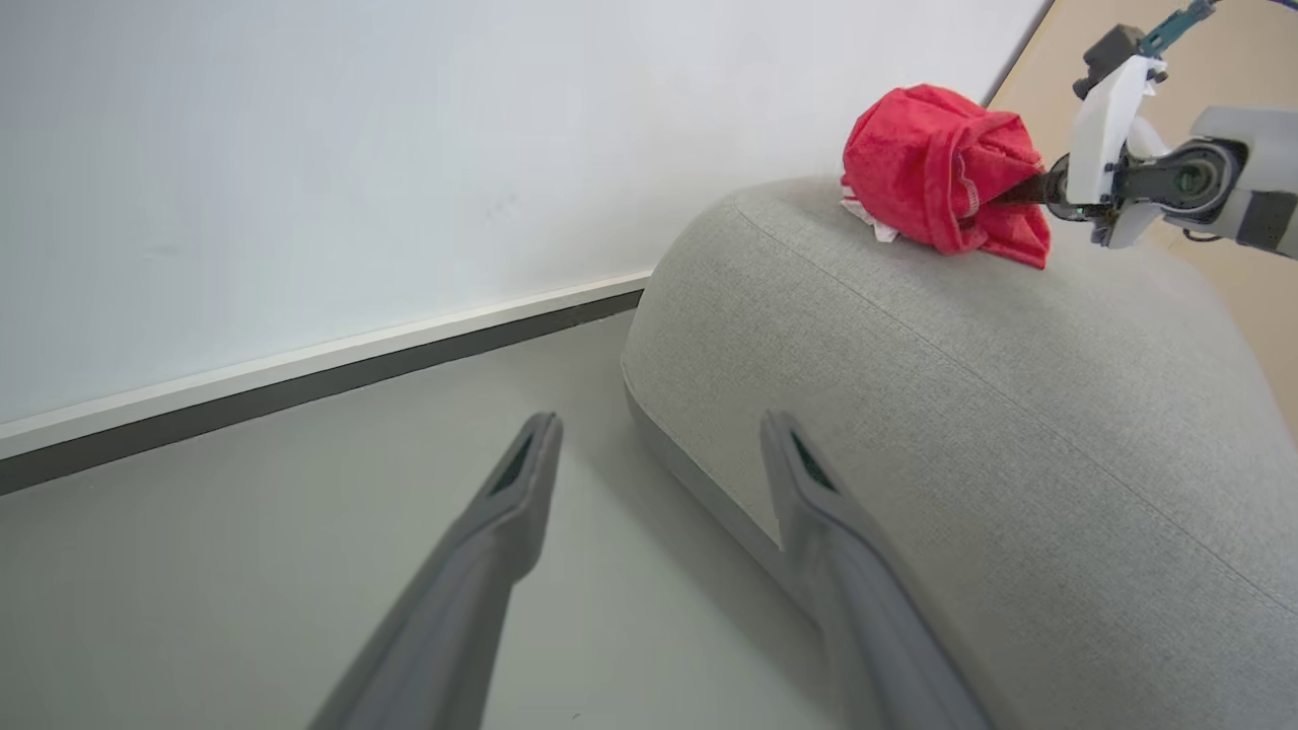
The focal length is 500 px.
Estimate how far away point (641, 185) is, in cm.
68.0
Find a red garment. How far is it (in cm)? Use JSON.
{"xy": [933, 166], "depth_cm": 34.2}
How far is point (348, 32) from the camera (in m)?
0.354
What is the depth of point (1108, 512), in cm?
29.0
